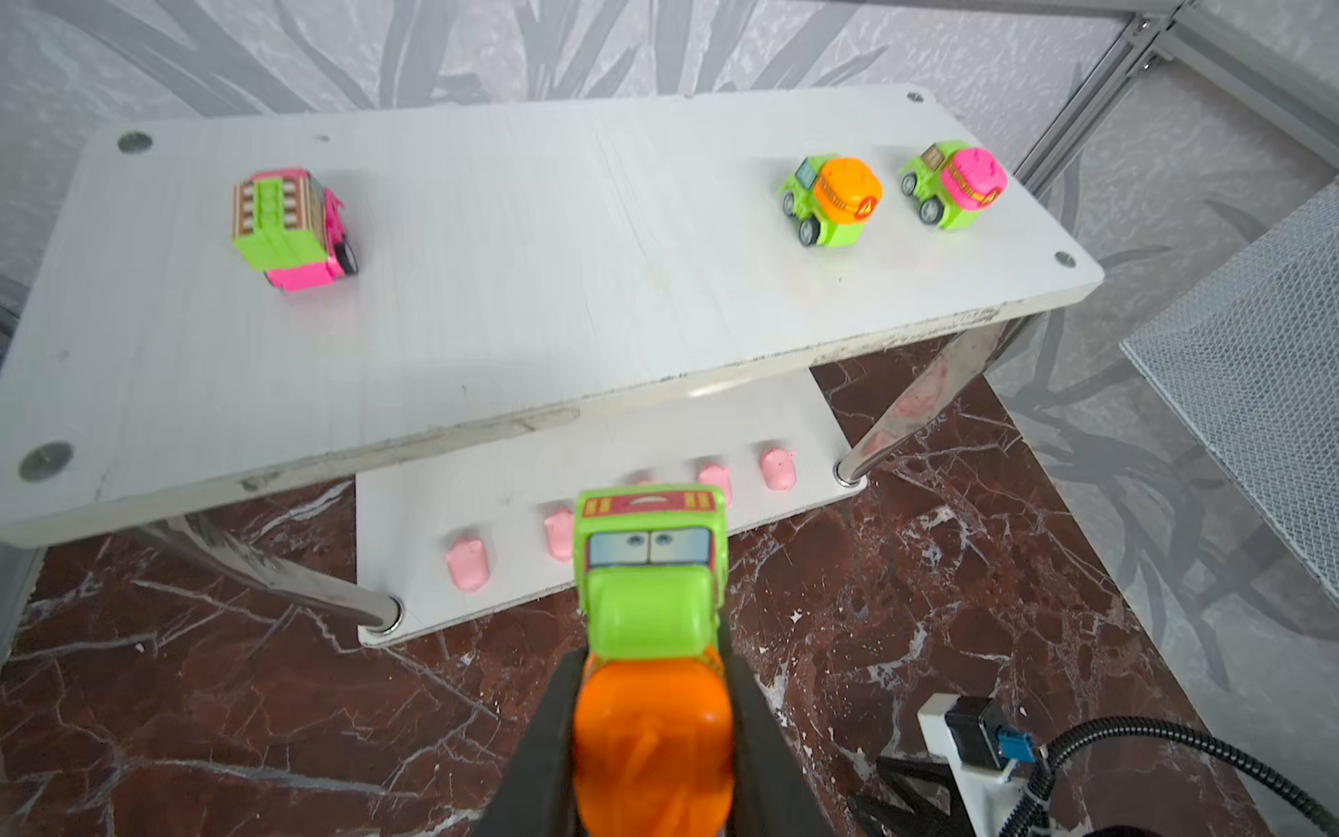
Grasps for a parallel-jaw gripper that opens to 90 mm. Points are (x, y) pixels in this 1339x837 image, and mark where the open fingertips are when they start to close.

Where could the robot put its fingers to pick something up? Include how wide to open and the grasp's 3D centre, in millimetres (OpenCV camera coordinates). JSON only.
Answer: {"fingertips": [[218, 304], [388, 211]], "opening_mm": 73, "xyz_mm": [-147, -63, 194]}

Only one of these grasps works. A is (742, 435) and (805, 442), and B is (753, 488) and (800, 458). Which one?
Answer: B

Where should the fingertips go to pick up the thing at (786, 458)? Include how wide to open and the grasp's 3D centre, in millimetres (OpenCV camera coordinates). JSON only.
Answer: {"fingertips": [[751, 456], [799, 494]], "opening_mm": 60, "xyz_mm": [113, 58, 495]}

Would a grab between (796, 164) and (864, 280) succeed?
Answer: Yes

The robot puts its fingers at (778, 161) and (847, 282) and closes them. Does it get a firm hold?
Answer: Yes

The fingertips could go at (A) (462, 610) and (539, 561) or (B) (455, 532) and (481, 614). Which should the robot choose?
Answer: B

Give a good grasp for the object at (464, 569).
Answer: [[440, 582], [501, 558]]

